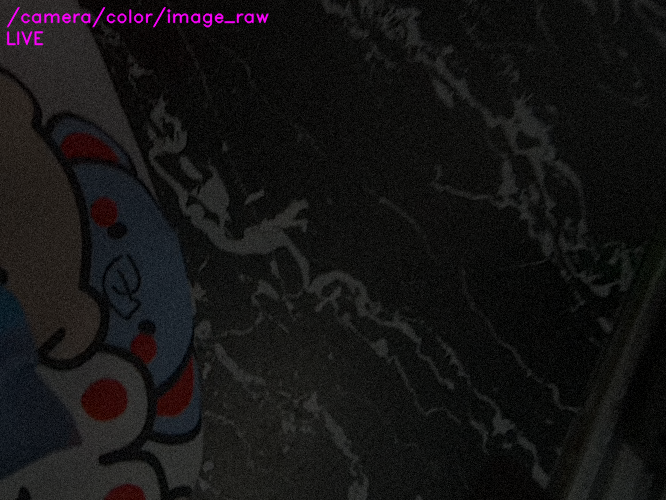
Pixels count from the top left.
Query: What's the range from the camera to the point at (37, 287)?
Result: 18.5cm
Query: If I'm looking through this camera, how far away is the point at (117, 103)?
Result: 20.8cm
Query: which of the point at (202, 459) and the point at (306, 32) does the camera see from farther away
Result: the point at (306, 32)
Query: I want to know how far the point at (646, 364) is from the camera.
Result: 35.6cm
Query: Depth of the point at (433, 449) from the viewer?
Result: 28.9cm
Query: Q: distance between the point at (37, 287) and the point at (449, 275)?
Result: 19.1cm
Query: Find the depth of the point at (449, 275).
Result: 30.4cm
